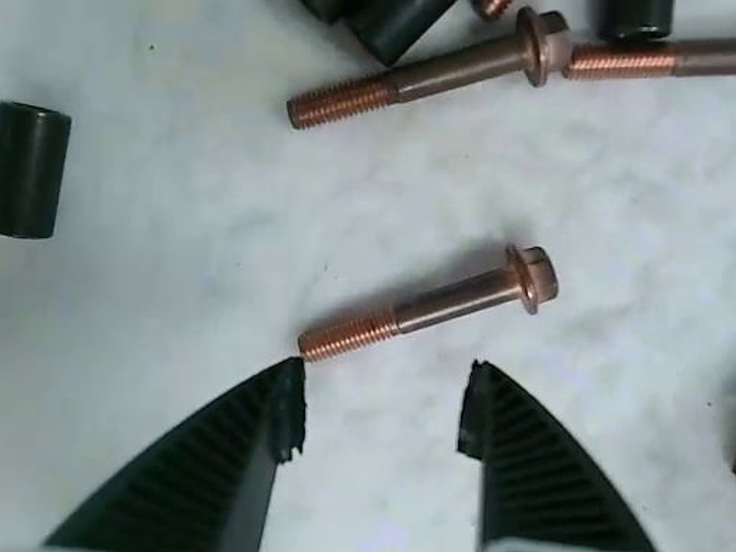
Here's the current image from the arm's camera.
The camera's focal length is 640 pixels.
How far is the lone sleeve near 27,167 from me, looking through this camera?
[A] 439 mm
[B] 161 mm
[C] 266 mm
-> [B] 161 mm
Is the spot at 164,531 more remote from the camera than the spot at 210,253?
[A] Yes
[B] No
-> [B] No
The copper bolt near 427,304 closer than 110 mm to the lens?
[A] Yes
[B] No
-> [B] No
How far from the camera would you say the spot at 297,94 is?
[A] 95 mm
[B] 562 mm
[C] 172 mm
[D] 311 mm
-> [C] 172 mm
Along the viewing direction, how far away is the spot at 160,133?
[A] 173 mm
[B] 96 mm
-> [A] 173 mm
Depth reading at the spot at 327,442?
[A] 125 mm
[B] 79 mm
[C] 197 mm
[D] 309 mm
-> [C] 197 mm
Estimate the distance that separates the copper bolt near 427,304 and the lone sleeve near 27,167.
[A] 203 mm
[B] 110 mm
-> [B] 110 mm
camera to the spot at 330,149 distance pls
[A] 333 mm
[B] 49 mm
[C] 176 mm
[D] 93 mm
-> [C] 176 mm
